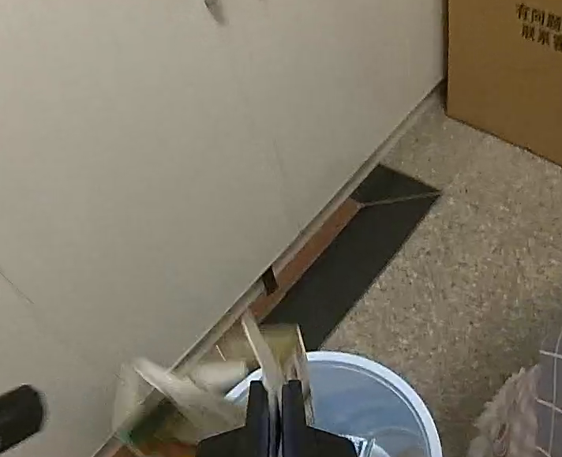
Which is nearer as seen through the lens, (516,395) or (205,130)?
(516,395)

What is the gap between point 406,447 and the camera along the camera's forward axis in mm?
537

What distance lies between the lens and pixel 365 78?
2.618 feet

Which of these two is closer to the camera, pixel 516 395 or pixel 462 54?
pixel 516 395

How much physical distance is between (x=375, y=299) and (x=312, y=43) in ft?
1.441

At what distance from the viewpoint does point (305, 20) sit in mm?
622

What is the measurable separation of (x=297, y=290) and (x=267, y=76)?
408mm

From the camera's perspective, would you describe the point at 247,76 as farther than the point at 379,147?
No

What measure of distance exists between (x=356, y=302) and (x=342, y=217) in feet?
0.627

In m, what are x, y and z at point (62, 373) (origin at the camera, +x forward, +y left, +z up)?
(0.551, 0.276, -0.179)

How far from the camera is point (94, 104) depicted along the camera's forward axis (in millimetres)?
445

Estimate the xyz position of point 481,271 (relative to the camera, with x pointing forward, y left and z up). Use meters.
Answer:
(0.821, -0.358, -0.071)

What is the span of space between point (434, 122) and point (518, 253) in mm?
389

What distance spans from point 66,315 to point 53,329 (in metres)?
0.024

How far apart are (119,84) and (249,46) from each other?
0.182 m

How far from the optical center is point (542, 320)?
0.738 metres

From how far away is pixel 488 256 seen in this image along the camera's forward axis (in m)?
0.837

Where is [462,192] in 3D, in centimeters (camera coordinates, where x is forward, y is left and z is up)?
(93.8, -36.5, 7.6)

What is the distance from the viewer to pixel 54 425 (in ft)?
1.875

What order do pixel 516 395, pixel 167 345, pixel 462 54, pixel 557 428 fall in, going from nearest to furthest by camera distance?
pixel 557 428 → pixel 516 395 → pixel 167 345 → pixel 462 54

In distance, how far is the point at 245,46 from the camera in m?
0.566

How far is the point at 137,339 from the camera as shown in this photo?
2.104ft

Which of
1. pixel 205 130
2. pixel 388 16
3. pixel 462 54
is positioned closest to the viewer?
pixel 205 130
